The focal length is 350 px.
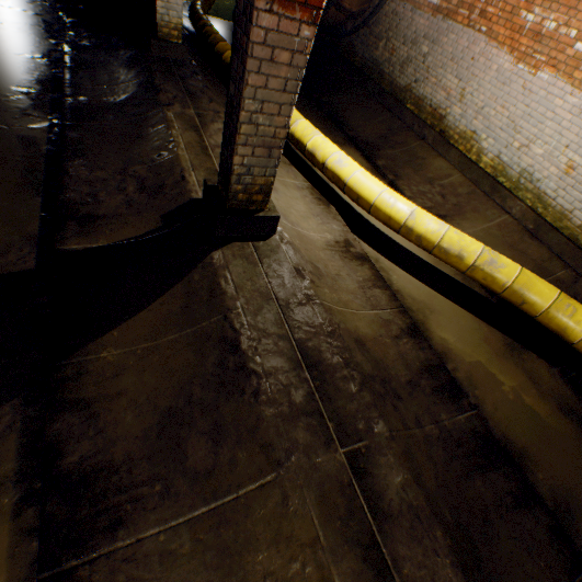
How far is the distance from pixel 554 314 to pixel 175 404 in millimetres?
4025

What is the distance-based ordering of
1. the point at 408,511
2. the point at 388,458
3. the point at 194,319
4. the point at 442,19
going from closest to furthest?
the point at 408,511
the point at 388,458
the point at 194,319
the point at 442,19

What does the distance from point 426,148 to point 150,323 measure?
21.1 ft

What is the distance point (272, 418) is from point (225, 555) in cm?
75

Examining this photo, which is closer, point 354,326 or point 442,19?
point 354,326

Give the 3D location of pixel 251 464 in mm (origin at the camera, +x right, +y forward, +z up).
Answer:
(-241, 2182, -1067)

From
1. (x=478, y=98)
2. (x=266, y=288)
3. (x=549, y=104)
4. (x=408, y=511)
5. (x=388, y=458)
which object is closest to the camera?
(x=408, y=511)

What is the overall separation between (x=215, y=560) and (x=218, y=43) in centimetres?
845

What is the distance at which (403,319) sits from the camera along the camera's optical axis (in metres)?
3.81

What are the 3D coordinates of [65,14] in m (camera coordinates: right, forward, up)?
(-5.01, 7.95, 6.14)

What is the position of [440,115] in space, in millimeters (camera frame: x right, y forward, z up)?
(2995, 6901, 3522)

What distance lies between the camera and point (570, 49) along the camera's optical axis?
477 cm

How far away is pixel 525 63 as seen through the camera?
534 centimetres

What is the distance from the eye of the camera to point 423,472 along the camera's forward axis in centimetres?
243

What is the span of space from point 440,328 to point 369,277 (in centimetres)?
101

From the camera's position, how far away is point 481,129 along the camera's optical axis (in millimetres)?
6135

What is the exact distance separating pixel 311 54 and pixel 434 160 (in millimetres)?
6047

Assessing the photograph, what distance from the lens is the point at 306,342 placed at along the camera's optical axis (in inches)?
111

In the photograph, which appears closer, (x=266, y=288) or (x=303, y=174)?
(x=266, y=288)

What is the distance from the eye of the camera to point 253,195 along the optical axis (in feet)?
11.0

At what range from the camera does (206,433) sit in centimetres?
235

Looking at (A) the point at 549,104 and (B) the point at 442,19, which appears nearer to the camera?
(A) the point at 549,104

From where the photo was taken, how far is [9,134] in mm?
4470
